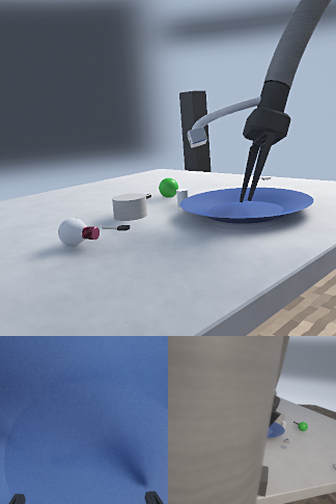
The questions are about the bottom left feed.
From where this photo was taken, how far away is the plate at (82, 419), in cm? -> 11.3 centimetres.
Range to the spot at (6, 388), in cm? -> Looks like 11.4 centimetres.
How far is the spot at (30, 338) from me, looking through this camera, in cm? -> The depth is 10.0 centimetres.
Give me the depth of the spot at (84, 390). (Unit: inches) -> About 4.3 inches.
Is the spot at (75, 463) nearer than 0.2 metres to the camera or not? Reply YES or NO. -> YES
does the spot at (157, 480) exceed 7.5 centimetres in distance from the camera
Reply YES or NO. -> YES
